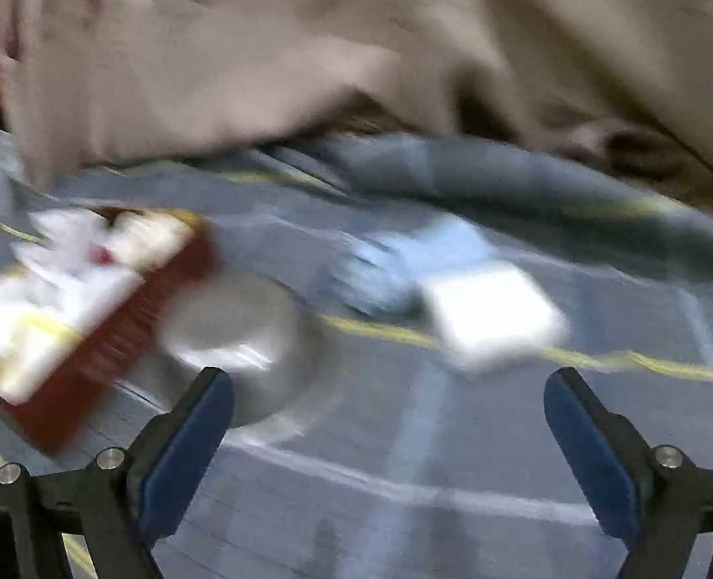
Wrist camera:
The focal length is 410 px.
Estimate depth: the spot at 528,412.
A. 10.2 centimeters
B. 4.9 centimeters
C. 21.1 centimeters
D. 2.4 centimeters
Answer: C. 21.1 centimeters
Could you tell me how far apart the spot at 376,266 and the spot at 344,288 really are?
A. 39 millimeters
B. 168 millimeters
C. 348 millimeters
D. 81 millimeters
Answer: A. 39 millimeters
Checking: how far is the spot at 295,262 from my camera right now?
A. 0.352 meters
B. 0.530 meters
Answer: A. 0.352 meters
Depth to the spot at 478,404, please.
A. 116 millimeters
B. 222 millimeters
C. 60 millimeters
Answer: B. 222 millimeters
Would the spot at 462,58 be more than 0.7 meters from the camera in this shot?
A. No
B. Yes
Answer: A. No
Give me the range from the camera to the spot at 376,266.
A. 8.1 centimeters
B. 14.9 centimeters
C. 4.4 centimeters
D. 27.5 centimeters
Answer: D. 27.5 centimeters
